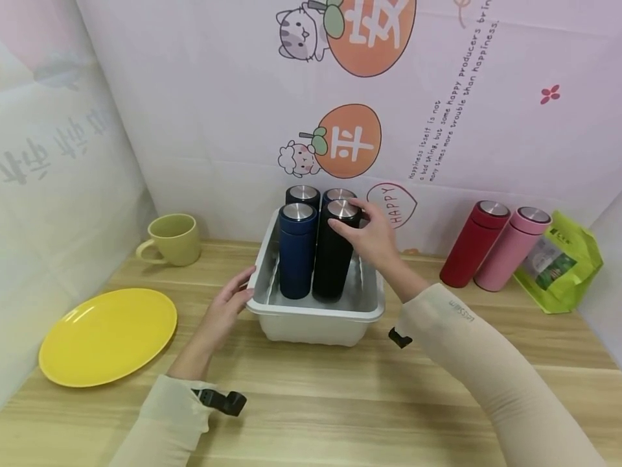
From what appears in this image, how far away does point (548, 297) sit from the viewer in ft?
2.067

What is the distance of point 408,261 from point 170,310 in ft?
1.742

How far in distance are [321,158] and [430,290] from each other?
35.9 cm

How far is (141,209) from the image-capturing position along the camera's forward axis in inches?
28.17

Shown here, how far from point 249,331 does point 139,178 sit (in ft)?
1.399

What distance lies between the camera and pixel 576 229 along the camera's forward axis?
580 millimetres

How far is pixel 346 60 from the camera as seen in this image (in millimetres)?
481

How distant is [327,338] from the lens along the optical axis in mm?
542

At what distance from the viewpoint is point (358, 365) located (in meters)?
0.530

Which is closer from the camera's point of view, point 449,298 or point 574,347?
point 449,298

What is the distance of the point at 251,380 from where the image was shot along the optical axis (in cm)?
50.1

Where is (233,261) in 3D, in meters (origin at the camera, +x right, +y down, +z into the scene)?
(-0.179, 0.073, 0.733)

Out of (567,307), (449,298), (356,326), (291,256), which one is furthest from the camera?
(567,307)

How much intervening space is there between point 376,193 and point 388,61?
0.276m

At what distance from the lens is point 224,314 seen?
1.419 ft

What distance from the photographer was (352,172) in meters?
0.625

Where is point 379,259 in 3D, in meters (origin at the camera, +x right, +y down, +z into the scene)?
(0.094, 0.039, 0.417)

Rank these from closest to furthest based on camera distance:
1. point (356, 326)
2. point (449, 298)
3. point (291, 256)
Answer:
point (449, 298), point (356, 326), point (291, 256)

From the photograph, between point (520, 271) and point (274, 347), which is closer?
point (274, 347)

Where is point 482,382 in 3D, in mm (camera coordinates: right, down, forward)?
(183, 177, 319)

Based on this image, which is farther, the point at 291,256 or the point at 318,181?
the point at 318,181

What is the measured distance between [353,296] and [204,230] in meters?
0.412

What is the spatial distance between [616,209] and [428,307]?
0.576 m
